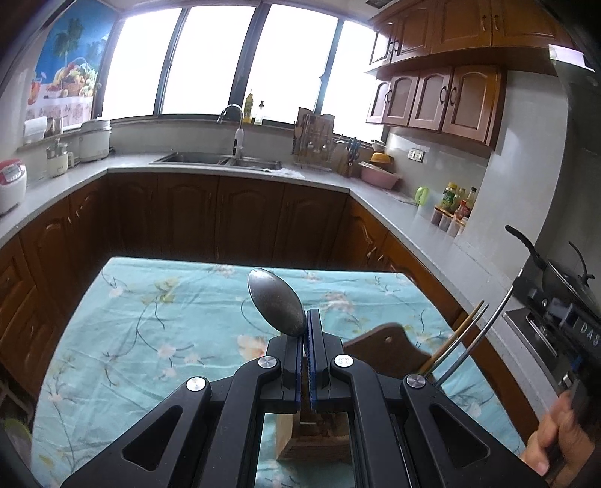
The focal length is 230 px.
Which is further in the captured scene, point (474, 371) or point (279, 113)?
point (279, 113)

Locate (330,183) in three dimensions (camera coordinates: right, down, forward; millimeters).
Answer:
(150, -413, 1256)

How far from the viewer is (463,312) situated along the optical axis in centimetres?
50.8

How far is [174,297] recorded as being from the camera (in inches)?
14.51

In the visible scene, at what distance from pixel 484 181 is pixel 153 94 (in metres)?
2.30

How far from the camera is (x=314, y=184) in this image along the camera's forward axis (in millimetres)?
1210

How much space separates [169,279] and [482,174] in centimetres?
140.8

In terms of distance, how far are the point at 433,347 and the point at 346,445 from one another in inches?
13.02

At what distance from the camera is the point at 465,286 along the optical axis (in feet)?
1.78

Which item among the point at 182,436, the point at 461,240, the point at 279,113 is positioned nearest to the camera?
the point at 182,436

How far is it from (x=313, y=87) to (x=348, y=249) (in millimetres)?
1382

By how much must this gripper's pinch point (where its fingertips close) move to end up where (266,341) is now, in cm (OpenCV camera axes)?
(-5.9, 9.9, 21.5)

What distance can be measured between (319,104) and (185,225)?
1398mm

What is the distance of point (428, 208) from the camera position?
3.582 ft

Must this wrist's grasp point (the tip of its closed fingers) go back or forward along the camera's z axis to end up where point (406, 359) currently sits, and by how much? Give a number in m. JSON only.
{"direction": "forward", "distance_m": 0.057}

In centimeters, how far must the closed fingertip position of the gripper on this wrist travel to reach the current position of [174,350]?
26.5

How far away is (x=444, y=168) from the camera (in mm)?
1186

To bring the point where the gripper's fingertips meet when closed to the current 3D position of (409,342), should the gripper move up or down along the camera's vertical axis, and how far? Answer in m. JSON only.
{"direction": "down", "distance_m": 0.040}

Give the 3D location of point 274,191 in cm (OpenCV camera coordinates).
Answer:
(-16.0, -34.8, 118.7)

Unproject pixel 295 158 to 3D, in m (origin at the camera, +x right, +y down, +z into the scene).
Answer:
(-0.059, -0.664, 1.466)

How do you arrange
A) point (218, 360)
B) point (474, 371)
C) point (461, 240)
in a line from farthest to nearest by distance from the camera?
point (461, 240) > point (474, 371) > point (218, 360)

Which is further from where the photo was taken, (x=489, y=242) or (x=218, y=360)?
(x=489, y=242)

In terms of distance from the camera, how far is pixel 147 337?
281mm

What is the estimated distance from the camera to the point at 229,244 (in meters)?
1.30

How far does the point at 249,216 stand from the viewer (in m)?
1.24

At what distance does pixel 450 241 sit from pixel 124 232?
1751 mm

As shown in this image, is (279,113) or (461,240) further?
(279,113)
